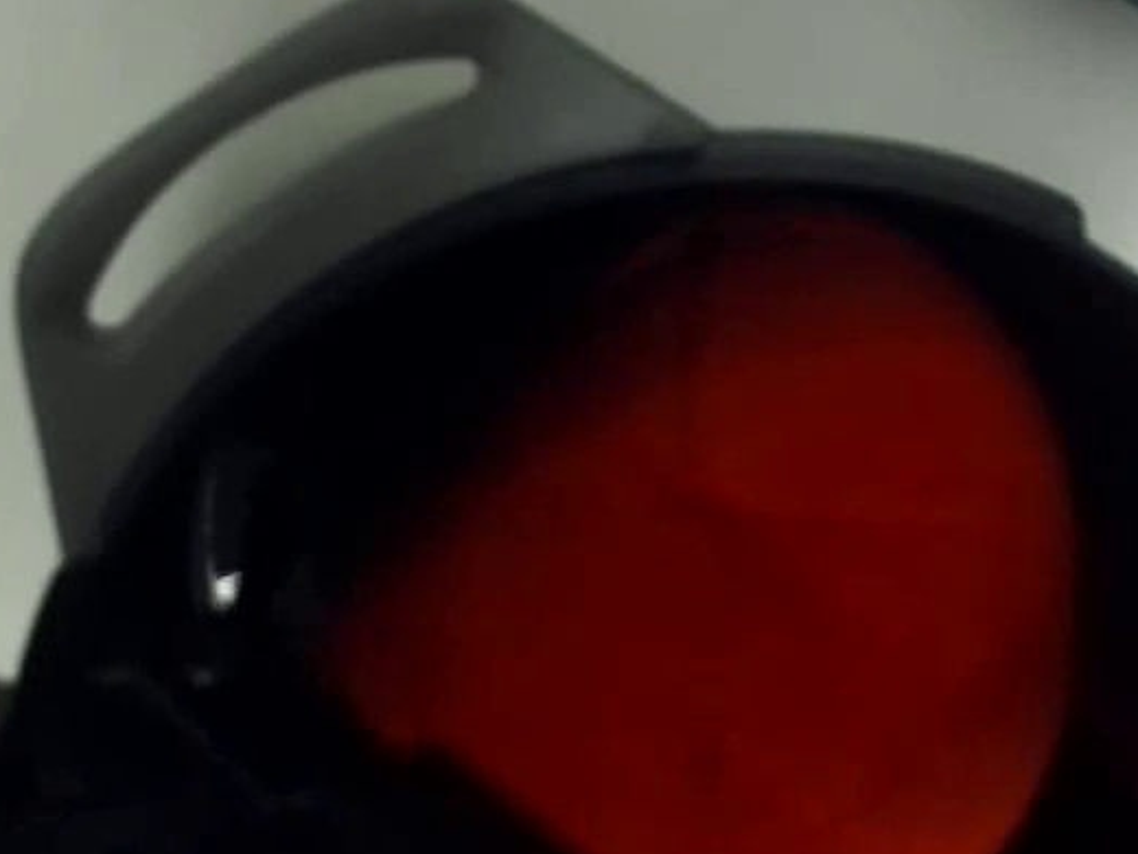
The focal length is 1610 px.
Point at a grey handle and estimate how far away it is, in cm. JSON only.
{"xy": [554, 88], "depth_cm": 19.3}
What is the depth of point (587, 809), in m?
0.147
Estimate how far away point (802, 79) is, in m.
0.197
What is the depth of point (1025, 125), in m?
0.195
